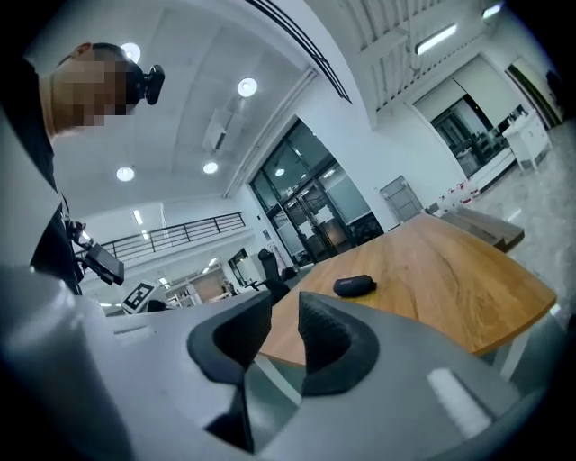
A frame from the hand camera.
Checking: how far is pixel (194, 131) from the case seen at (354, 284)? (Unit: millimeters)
4621 mm
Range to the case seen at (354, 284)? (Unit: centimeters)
42.7 cm
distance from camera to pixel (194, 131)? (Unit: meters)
2.897 m
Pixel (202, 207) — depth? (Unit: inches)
186.2 in
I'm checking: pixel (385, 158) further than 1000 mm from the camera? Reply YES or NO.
YES
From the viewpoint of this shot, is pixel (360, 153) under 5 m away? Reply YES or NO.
YES
